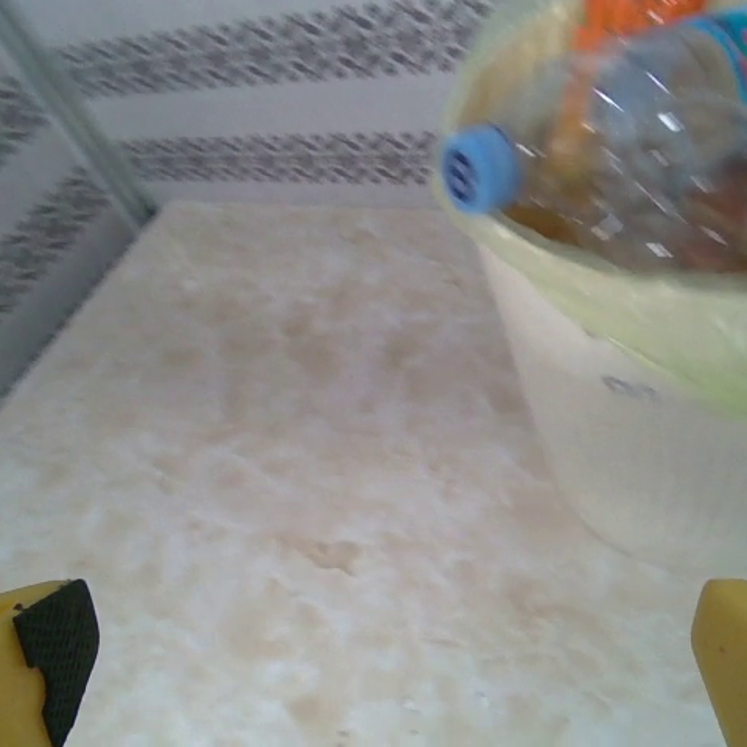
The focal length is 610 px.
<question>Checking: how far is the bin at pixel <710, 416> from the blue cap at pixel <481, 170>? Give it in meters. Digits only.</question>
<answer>0.136</answer>
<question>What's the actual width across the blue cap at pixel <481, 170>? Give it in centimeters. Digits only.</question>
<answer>3.0</answer>
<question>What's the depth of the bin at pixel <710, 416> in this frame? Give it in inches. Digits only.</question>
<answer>9.8</answer>
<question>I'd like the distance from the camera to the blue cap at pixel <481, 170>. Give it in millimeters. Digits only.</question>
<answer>226</answer>
